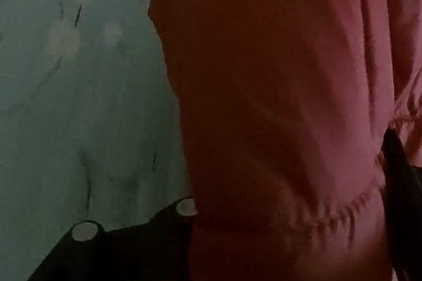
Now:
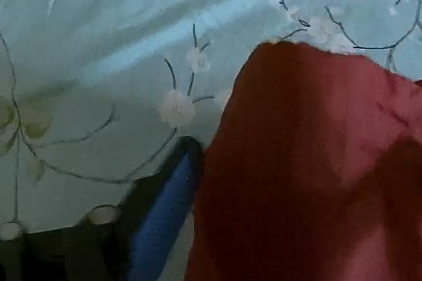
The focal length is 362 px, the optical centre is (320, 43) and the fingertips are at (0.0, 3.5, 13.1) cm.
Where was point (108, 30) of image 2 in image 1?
out of view
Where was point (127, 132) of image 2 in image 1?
[11, 63]
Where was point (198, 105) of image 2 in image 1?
[83, 37]
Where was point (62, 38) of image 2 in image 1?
out of view
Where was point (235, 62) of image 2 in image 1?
out of view
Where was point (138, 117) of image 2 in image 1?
[24, 46]
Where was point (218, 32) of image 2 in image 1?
out of view
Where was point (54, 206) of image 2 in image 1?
out of view
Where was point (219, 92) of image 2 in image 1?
[106, 27]
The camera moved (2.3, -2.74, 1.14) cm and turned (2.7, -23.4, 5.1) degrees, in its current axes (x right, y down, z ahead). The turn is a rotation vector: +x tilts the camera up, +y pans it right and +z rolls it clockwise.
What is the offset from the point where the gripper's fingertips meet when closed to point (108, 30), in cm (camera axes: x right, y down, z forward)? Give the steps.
In image 1: out of view, so can't triangulate
Depth by eye ≈ 26.6 cm
Right of the camera ≈ -17.7 cm
Down from the camera ≈ -1.2 cm
From the fingertips = (right, down, depth) − fingertips = (-17.7, -1.2, 26.6) − (0.0, 3.5, 13.1) = (-17.7, -4.7, 13.5) cm
Between the fingers? no
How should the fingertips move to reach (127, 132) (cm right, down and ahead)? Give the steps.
In image 1: (11, 63)
Lens distortion: too large to triangulate
Depth by eye ≈ 22.7 cm
Right of the camera ≈ -13.8 cm
Down from the camera ≈ 6.4 cm
From the fingertips = (right, down, depth) − fingertips = (-13.8, 6.4, 22.7) − (0.0, 3.5, 13.1) = (-13.8, 2.9, 9.6) cm
Between the fingers? no
